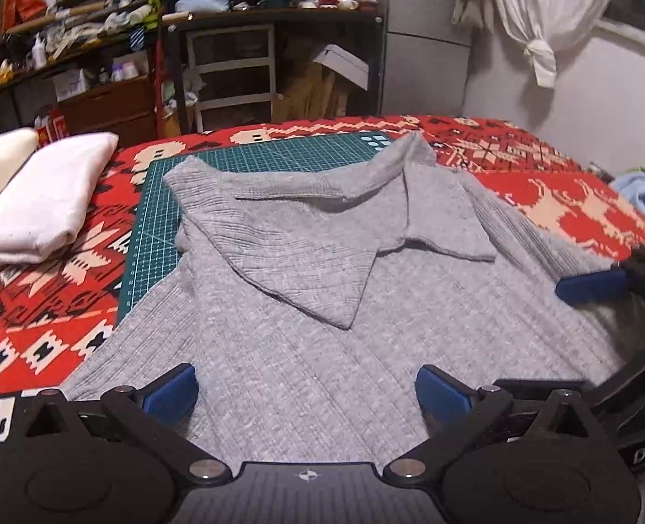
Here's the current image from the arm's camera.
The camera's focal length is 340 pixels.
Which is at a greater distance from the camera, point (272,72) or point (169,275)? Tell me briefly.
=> The more distant is point (272,72).
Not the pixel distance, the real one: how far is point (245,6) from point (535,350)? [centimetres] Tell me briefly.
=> About 164.8 cm.
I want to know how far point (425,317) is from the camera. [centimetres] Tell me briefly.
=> 18.3 cm or so.
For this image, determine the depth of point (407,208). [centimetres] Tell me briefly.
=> I'd say 27.0 cm.
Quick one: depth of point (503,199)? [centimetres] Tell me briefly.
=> Roughly 31.1 cm.
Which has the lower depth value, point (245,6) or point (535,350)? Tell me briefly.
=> The nearer one is point (535,350).
